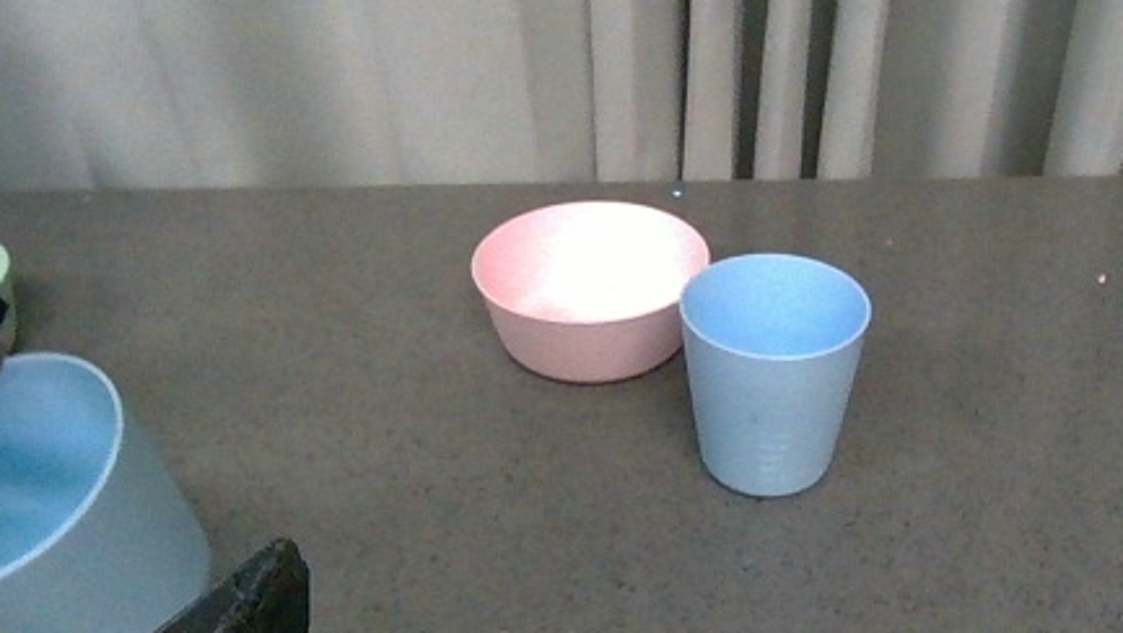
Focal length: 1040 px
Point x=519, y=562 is 0.0 centimetres above the table.
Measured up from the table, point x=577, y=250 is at 2.1 centimetres.
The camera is 30.3 centimetres above the table.
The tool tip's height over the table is 22.9 centimetres.
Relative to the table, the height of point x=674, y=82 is 6.5 centimetres.
